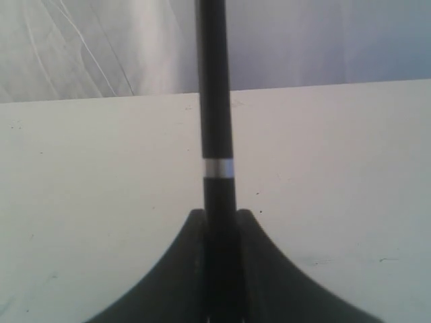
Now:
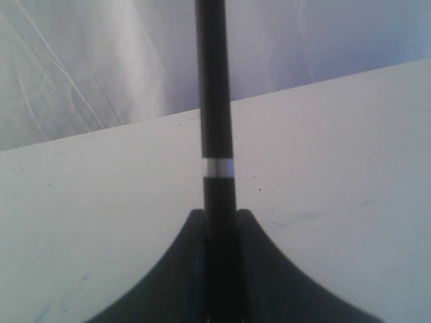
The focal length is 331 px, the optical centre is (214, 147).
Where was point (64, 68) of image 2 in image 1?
[74, 22]
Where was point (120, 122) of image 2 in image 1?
[130, 88]
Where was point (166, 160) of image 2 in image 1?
[166, 149]
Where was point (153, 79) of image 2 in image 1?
[168, 47]
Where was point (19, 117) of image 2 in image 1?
[28, 67]
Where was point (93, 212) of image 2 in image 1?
[78, 196]
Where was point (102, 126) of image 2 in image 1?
[112, 89]
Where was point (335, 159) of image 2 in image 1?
[357, 190]
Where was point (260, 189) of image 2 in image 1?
[261, 210]
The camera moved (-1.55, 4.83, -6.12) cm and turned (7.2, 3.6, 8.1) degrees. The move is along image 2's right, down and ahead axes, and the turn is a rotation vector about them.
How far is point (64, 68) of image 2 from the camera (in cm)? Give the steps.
Match in image 1: (74, 22)
Lens distortion: small
With the camera's turn undone = (74, 22) rotated by (-7.2, -3.6, -8.1) degrees = (41, 86)
Disparity in x = 41 − 64 = -23 px
Pixels from centre = 41 − 214 = -173 px
Depth = (focal length × move right − pixels from centre × move ahead) / disparity = (331 × (-1.55) − (-173) × (-6.12)) / (-23) = (-513.05 − 1058.76) / (-23) = -1571.81 / (-23) = 68.3 cm
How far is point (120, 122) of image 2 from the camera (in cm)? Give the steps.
Match in image 1: (130, 88)
Lens distortion: small
With the camera's turn undone = (130, 88) rotated by (-7.2, -3.6, -8.1) degrees = (104, 143)
Disparity in y = 143 − 122 = 21 px
Pixels from centre = 143 − 147 = -4 px
Depth = (focal length × move down − pixels from centre × move ahead) / disparity = (331 × 4.83 − (-4) × (-6.12)) / 21 = (1598.73 − 24.48) / 21 = 1574.25 / 21 = 75.0 cm
